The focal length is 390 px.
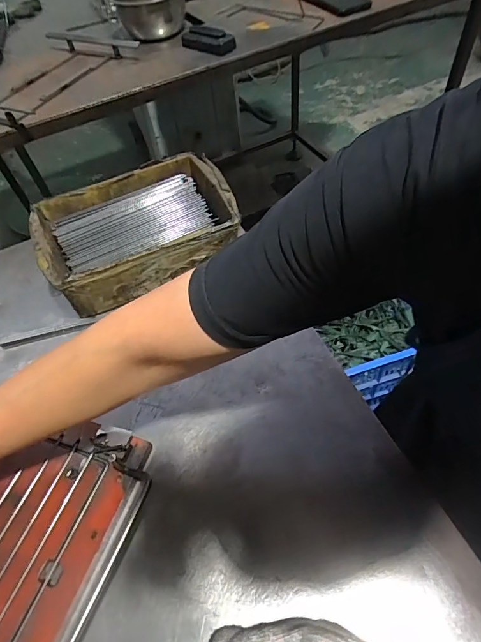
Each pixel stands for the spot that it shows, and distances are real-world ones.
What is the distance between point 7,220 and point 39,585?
5.321 ft

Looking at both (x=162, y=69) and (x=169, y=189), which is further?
(x=162, y=69)

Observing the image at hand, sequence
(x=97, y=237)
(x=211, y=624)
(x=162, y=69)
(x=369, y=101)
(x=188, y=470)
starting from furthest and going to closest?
(x=369, y=101), (x=162, y=69), (x=97, y=237), (x=188, y=470), (x=211, y=624)

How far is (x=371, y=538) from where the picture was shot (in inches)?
13.40

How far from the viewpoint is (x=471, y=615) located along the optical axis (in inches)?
12.14

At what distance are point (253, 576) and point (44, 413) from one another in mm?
220

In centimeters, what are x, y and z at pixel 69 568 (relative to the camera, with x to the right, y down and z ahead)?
(-14.8, 21.3, 33.6)

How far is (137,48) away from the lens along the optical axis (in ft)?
2.391

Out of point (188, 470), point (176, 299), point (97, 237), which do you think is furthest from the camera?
point (97, 237)

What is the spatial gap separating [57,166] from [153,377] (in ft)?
7.235

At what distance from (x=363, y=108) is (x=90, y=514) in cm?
216.0

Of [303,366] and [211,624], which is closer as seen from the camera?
[211,624]

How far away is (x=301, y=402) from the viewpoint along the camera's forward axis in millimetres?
422

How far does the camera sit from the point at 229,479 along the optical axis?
377mm

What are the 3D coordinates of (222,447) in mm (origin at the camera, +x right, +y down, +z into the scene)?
(-18, 129, 396)

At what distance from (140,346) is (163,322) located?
0.087 ft

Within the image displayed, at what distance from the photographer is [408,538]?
1.110 ft

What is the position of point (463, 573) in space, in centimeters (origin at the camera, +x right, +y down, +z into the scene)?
(18.5, 21.0, 32.4)

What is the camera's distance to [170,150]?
1658mm

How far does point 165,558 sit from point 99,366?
0.609ft

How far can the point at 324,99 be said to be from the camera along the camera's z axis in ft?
6.670

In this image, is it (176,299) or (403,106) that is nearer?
(176,299)

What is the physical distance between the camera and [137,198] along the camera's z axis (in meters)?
0.559
